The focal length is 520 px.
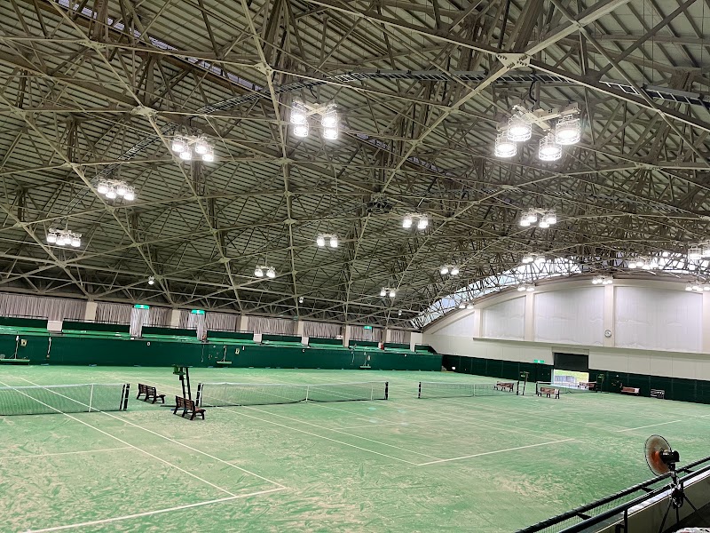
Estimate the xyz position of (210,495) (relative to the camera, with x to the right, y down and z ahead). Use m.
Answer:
(-3.10, 4.90, 11.06)

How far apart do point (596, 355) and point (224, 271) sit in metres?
40.3

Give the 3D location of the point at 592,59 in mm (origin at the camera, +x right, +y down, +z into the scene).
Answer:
(7938, -6899, 17234)

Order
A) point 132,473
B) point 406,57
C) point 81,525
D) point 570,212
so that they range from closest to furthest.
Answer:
point 81,525 < point 132,473 < point 406,57 < point 570,212

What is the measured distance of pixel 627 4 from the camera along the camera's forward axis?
14.1 meters

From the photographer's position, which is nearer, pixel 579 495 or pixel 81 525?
pixel 81 525

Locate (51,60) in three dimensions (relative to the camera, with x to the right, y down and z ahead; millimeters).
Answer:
(-13655, -9230, 23156)

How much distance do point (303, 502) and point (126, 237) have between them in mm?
36852

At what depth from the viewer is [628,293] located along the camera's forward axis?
175 ft

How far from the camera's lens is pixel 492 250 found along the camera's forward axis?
44812mm

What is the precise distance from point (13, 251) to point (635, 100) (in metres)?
46.5

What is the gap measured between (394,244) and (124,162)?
30.0m

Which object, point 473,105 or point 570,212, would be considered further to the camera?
point 570,212

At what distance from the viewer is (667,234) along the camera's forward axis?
37781 mm

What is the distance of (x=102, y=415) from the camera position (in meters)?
19.4

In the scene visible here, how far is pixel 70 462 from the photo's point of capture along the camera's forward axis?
12859 mm

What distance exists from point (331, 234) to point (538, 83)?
1996cm

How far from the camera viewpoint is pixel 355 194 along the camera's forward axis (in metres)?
30.4

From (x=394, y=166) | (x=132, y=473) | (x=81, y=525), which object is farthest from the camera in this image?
(x=394, y=166)

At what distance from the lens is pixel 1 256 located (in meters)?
39.7

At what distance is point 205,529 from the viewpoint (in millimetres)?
9211

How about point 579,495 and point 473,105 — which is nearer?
point 579,495

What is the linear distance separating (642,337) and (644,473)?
40947 mm
